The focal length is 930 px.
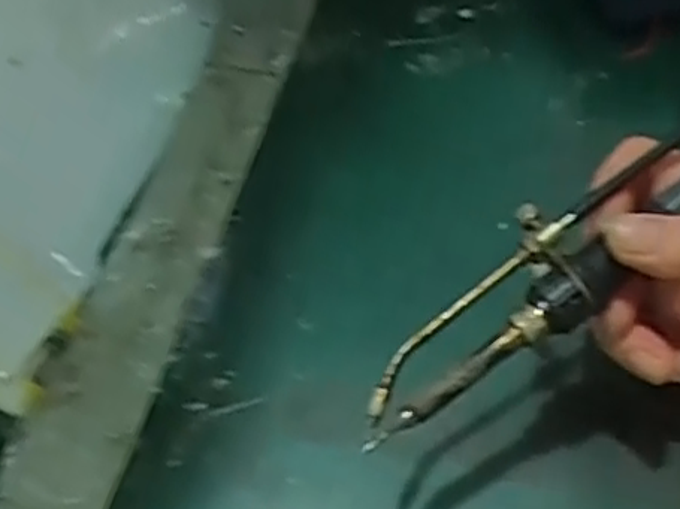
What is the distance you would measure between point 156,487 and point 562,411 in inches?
6.14

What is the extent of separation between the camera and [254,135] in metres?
0.440

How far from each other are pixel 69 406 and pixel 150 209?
94 millimetres

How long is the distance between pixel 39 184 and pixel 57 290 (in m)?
0.075

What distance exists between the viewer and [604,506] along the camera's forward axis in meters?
0.338

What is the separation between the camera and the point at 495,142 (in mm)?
446

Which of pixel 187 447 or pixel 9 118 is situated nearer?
pixel 187 447

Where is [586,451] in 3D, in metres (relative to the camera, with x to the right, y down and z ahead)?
(0.094, 0.075, 0.348)

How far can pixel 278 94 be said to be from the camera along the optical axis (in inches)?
17.68

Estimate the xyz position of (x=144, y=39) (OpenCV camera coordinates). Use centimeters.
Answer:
(-9.5, -10.5, 45.8)

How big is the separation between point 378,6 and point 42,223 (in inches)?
7.72

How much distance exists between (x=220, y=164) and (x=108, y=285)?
0.074 m

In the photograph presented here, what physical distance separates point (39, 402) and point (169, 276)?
0.070 meters

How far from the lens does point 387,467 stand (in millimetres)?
344

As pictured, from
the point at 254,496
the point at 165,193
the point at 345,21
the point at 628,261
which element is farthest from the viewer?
the point at 345,21

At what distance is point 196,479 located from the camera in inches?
13.79

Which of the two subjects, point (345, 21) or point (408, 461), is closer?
point (408, 461)

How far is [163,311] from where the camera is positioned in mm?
390

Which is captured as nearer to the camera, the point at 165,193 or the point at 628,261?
the point at 628,261

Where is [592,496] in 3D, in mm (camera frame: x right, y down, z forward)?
(94, 90, 340)

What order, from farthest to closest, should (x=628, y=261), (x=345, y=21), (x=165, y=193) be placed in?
(x=345, y=21), (x=165, y=193), (x=628, y=261)

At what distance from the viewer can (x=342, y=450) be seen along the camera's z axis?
1.151 ft

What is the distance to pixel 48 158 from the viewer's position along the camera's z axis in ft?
1.457
